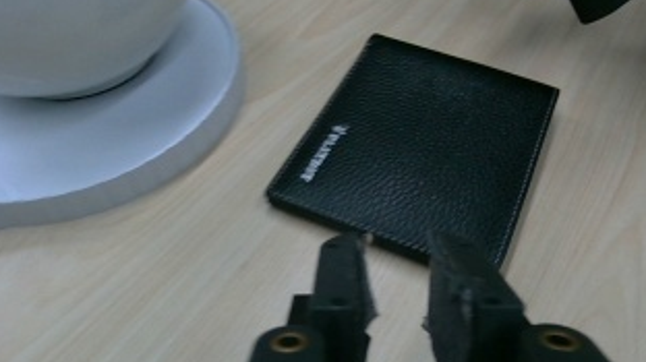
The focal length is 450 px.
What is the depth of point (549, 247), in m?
0.186
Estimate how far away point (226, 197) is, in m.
0.193
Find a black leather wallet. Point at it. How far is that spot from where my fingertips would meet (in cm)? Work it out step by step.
Where the fingertips would meet: at (398, 268), depth ≈ 11.4 cm
Black leather wallet: at (406, 168), depth ≈ 18.9 cm
Forward = object depth - fingertip depth = 18.9 - 11.4 = 7.5 cm
Right of the fingertips ≈ 1.0 cm
Down from the fingertips ≈ -3.7 cm
Total distance = √(forward² + right² + down²) = √(7.5² + 1.0² + (-3.7)²) = 8.4 cm
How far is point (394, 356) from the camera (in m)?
0.157
